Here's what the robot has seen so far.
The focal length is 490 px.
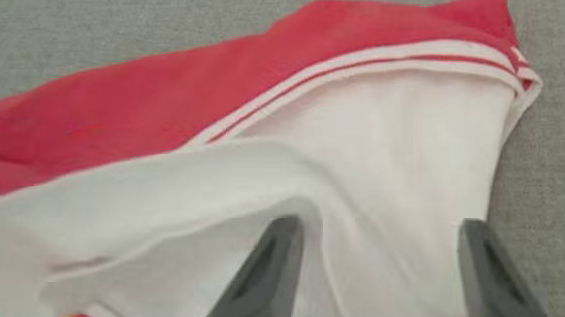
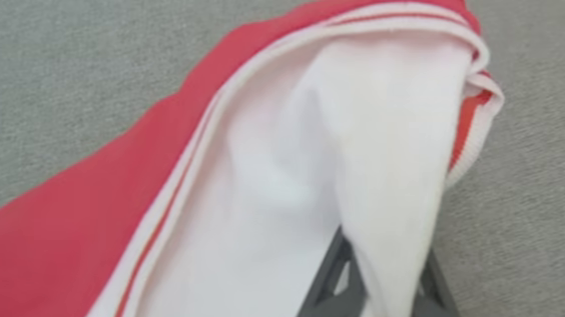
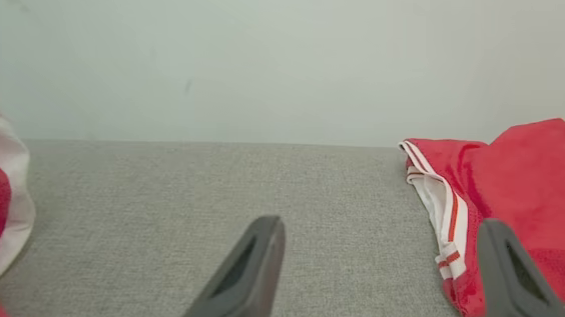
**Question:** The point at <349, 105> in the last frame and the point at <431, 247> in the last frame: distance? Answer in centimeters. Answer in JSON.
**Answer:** {"result_cm": 34.1}

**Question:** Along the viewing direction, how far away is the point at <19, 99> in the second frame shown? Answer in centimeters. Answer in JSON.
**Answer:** {"result_cm": 29.6}

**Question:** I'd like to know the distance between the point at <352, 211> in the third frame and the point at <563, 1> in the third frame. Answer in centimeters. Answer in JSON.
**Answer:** {"result_cm": 41.3}

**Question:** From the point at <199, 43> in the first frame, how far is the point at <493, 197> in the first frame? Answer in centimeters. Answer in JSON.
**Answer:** {"result_cm": 13.5}

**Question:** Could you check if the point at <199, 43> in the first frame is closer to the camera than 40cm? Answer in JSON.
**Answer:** {"result": true}

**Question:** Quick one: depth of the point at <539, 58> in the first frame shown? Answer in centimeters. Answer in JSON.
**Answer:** {"result_cm": 15.8}

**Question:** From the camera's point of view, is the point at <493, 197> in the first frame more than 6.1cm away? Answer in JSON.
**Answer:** {"result": true}

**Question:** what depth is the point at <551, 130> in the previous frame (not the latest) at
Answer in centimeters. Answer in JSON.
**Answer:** {"result_cm": 20.5}

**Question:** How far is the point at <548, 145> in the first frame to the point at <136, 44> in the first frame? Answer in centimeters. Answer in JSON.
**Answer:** {"result_cm": 17.3}

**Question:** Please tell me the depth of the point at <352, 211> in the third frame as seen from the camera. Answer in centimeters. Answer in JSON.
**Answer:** {"result_cm": 32.2}

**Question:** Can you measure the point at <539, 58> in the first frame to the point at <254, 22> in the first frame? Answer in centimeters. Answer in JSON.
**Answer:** {"result_cm": 11.3}

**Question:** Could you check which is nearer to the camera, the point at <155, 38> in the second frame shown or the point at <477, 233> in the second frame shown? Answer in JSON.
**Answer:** {"result": "point at <477, 233> in the second frame shown"}

